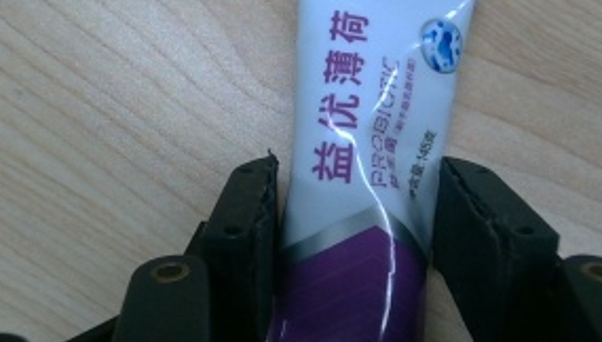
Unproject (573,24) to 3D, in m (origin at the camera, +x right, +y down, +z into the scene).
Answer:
(0.070, -0.038, 0.115)

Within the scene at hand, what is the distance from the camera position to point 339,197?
0.079 meters

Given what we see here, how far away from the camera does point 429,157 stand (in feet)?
0.283

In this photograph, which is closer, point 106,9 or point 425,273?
point 425,273

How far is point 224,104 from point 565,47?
88 millimetres

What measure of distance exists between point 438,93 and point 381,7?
2.7cm

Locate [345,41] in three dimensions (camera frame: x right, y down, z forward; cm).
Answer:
(0.9, -2.5, 8.8)

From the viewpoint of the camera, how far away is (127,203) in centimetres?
11.4

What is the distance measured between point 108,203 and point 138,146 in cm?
1.6

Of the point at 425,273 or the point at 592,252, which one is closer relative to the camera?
the point at 425,273

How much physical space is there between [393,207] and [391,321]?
0.74 inches

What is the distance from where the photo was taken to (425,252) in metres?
0.084

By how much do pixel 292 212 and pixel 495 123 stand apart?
0.061 m

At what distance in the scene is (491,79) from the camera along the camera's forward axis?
4.48 inches

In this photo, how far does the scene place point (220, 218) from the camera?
7.4 centimetres

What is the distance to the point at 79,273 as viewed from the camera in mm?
113

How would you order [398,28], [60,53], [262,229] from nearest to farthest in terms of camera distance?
[262,229]
[398,28]
[60,53]

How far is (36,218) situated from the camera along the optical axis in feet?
0.377

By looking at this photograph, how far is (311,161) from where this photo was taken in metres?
0.081

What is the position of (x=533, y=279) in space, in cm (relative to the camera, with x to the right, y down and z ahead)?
(3.4, 1.6, 6.6)

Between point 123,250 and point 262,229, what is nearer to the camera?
point 262,229

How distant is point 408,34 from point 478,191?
4.1 centimetres

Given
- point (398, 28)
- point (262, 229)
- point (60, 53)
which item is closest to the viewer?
point (262, 229)
